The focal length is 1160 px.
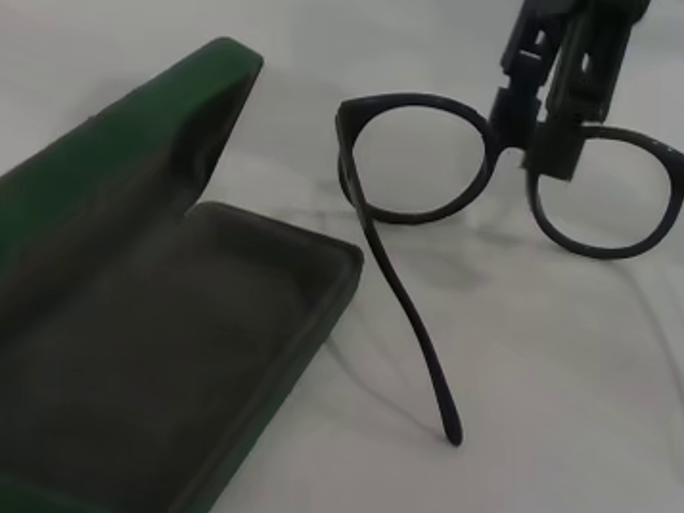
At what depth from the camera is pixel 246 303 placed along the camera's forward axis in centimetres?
37.8

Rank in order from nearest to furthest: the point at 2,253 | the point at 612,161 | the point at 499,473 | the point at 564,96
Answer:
the point at 2,253 → the point at 499,473 → the point at 564,96 → the point at 612,161

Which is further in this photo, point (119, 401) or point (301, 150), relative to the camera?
point (301, 150)

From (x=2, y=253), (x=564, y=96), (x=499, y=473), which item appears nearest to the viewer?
(x=2, y=253)

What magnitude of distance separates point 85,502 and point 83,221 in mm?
69

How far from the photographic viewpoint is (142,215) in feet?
1.19

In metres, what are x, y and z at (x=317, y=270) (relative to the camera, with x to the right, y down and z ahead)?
(-0.008, 0.005, 0.398)

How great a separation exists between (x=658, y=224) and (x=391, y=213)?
125 mm

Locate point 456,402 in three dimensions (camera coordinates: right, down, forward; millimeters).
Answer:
(37, 47, 370)

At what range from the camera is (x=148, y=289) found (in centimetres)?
37.4

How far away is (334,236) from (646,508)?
165mm

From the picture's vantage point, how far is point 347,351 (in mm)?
386

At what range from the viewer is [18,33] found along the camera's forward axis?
56.6 cm

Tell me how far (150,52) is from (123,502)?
32.6 centimetres

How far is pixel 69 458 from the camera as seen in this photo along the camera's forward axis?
30.4 centimetres

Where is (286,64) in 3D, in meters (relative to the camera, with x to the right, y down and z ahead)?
(-0.028, -0.098, 0.594)

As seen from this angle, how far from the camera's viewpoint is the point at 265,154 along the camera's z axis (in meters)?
0.50

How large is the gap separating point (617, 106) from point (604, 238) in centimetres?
16.2

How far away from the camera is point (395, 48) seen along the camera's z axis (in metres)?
0.64

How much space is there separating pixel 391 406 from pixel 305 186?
14.5cm

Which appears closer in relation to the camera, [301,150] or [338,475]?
[338,475]

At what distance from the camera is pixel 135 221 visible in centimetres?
35.7

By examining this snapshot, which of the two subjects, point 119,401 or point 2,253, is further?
point 119,401
